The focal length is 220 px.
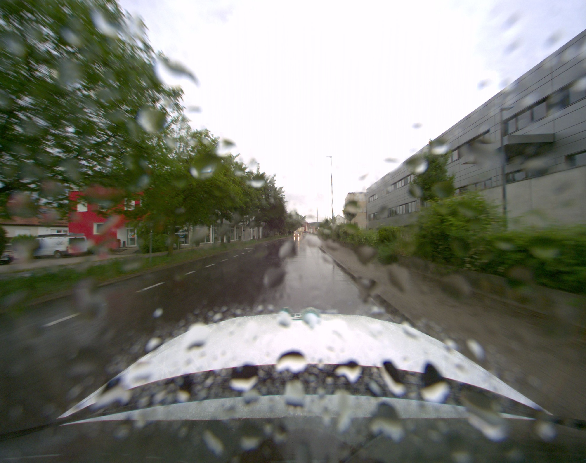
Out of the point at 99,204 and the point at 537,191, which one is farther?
the point at 537,191

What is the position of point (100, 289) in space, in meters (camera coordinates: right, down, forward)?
(-5.42, 1.62, 6.05)

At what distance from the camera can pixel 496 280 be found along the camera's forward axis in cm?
424

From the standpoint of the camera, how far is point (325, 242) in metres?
29.4

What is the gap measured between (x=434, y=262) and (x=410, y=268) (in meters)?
1.39

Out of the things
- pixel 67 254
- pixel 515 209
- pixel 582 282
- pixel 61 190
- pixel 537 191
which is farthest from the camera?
pixel 67 254

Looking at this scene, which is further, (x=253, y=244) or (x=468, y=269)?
(x=253, y=244)

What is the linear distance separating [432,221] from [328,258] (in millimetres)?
7212

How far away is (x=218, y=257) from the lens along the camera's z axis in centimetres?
1330

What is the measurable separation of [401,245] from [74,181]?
10551mm

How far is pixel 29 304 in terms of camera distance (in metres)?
4.68

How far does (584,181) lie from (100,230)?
145 feet

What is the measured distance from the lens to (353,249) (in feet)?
51.8

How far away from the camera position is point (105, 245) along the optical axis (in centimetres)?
2625

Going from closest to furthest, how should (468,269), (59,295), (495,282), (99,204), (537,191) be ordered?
(495,282) < (468,269) < (59,295) < (99,204) < (537,191)

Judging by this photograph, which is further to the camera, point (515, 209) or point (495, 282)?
point (515, 209)

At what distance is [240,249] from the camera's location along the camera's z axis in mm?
19684

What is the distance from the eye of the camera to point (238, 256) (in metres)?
14.4

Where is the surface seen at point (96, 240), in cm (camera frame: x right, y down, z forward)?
(-2376, 117, 2594)

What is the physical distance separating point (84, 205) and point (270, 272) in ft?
23.7

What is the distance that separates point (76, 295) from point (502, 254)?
31.1ft

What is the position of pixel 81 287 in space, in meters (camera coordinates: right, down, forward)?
(-5.77, 1.51, 5.85)

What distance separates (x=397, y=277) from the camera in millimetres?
6479
